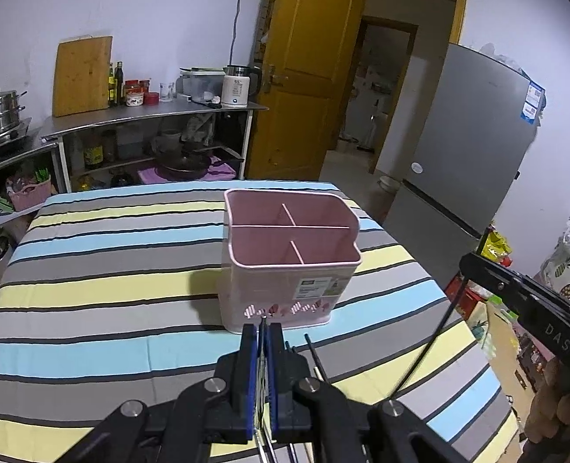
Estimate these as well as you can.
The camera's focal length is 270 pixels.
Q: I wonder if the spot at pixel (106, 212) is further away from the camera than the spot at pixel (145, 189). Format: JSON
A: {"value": false}
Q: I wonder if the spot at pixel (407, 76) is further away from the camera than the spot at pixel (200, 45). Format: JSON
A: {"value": true}
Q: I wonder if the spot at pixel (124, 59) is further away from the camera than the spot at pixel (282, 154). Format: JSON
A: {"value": false}
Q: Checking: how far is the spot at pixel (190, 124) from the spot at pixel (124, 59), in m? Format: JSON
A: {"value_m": 0.60}
